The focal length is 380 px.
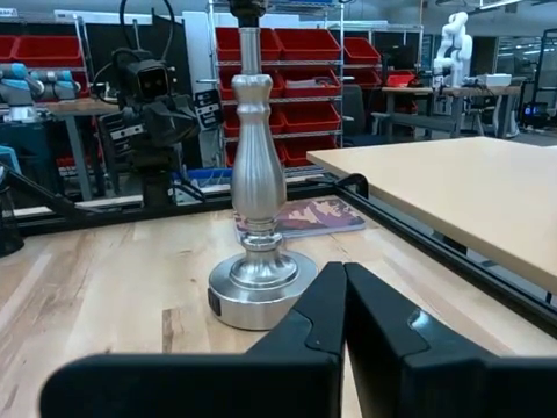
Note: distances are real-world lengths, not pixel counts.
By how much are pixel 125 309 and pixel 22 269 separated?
0.715 ft

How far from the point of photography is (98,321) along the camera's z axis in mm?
424

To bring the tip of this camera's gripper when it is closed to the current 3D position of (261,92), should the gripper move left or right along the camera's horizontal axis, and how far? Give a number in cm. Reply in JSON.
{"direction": "left", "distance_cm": 3.4}

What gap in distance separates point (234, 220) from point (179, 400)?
65.7cm

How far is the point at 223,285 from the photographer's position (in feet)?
1.332

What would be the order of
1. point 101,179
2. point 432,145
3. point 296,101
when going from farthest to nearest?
point 296,101, point 101,179, point 432,145

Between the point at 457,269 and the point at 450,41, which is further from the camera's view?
the point at 450,41

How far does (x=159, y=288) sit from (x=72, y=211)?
310 mm

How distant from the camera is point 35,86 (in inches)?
93.65

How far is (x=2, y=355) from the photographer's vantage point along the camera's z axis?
1.248 feet

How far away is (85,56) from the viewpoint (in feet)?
12.411

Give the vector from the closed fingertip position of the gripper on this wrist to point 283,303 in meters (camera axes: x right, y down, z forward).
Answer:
(-0.013, 0.077, 0.272)

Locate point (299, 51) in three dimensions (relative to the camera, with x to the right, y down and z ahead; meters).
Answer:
(0.200, -1.417, 3.363)

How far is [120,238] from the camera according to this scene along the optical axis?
2.100 ft

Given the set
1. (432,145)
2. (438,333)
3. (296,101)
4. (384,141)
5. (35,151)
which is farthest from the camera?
(384,141)

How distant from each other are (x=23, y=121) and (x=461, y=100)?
319.0 centimetres

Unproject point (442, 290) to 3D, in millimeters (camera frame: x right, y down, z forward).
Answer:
(193, 96, 423)

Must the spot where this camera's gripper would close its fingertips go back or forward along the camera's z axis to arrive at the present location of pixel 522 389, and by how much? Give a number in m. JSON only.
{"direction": "back", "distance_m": 0.075}

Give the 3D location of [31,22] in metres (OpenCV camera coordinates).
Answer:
(-2.332, -1.771, 3.729)

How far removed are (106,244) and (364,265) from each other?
1.355 ft

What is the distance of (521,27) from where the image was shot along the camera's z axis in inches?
186.54

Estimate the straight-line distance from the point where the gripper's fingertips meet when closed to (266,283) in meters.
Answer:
0.293

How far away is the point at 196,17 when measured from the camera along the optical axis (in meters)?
3.608

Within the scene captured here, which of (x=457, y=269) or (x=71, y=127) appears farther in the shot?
(x=71, y=127)

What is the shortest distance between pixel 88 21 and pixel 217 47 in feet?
4.776

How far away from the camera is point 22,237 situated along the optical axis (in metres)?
0.670
